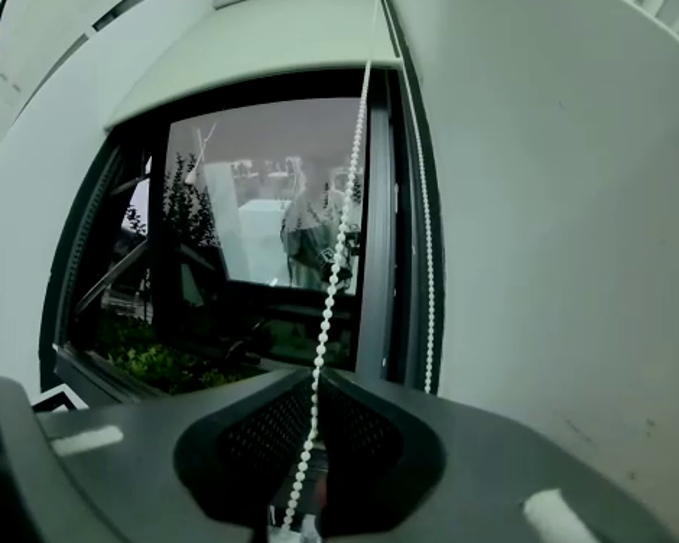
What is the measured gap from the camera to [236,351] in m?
0.591

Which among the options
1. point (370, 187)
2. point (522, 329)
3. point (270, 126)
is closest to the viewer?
point (522, 329)

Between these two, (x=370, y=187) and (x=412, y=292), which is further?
(x=370, y=187)

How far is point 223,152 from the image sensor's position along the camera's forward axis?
515 millimetres

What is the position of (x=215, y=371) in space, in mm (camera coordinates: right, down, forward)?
(-424, 354, 655)

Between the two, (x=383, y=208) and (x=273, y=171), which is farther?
(x=273, y=171)

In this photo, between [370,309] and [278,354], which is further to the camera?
[278,354]

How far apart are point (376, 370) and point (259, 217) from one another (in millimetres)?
493

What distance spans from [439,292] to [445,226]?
0.239ft

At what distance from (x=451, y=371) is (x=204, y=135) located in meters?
0.758

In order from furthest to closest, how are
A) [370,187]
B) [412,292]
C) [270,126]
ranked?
[270,126] > [370,187] > [412,292]

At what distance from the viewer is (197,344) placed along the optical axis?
604mm

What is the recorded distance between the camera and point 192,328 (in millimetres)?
629

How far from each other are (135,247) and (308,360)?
0.625 metres

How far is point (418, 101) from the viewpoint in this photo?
0.281 meters

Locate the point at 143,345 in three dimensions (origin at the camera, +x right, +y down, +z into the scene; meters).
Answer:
(-0.769, 0.303, 0.653)

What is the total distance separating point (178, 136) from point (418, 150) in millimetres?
681

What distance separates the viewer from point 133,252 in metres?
0.483

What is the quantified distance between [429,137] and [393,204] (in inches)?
4.25

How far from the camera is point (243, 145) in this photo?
511 millimetres

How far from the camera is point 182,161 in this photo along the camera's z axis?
51.5 cm

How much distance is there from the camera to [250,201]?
0.552m

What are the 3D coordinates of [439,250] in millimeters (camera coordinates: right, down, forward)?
(109, -22, 228)
